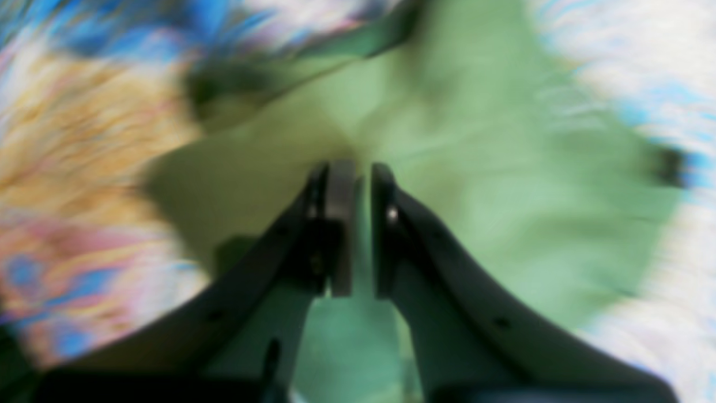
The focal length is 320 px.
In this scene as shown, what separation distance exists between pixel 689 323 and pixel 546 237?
0.496ft

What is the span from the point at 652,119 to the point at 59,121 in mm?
375

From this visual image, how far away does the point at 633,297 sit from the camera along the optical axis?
21.4 cm

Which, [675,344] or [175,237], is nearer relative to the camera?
[175,237]

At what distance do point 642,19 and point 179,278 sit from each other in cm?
36.0

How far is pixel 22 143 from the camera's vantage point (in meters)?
0.15

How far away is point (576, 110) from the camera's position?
0.19 meters

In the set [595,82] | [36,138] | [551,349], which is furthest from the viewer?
[595,82]

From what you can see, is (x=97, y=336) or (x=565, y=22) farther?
(x=565, y=22)

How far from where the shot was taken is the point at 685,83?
24.0cm

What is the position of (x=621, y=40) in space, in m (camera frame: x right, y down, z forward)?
(0.190, -0.117, 0.229)

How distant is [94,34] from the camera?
16.3 centimetres

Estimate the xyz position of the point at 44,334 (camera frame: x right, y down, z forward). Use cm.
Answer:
(-16.0, 6.8, 15.6)

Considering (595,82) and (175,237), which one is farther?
(595,82)

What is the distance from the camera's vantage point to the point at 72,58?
0.16 metres

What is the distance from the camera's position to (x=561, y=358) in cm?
4.8

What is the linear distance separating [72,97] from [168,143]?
0.171ft

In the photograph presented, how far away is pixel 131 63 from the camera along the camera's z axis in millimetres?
166

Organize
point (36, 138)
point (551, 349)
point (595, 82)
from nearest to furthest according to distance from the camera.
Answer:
1. point (551, 349)
2. point (36, 138)
3. point (595, 82)

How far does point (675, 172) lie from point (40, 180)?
394 mm

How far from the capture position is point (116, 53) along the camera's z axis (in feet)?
0.54

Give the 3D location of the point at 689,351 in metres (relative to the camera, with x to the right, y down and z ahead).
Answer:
(0.242, 0.109, 0.227)

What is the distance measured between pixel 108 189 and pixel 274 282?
151mm
